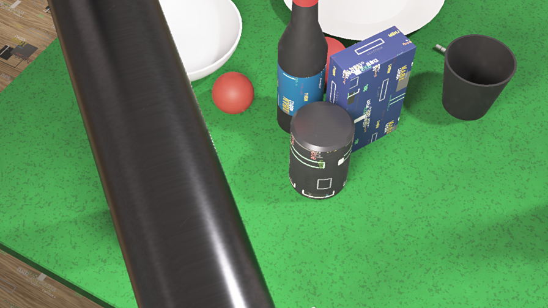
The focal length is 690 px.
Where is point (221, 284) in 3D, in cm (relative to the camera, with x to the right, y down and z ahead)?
(-1.9, 4.8, 25.4)

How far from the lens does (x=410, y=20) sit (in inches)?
40.23

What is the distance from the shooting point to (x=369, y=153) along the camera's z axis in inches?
35.39

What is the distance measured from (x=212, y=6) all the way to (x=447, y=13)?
35.7cm

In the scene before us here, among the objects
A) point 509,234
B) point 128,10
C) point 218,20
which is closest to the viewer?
point 128,10

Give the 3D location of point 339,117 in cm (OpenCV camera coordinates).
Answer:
(7.6, -4.3, 79.4)

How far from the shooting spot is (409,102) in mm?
949

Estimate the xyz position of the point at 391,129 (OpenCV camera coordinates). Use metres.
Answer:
(0.155, -0.032, 0.913)

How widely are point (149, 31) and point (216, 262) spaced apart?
0.11m

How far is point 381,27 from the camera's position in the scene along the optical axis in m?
1.02

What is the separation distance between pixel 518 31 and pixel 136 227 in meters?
0.89

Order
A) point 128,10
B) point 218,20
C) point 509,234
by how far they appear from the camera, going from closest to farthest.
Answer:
1. point 128,10
2. point 509,234
3. point 218,20

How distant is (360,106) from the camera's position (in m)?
0.82

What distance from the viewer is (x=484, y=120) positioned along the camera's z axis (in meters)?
0.93

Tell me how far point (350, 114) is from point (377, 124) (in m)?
0.07

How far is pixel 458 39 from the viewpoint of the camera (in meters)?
0.90

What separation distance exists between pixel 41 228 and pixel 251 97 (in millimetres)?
310

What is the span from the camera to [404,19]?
1.03 metres

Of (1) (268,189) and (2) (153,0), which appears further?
(1) (268,189)

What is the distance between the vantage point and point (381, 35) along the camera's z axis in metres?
0.80

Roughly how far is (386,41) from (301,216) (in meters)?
0.23

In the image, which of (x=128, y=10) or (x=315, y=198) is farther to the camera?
(x=315, y=198)
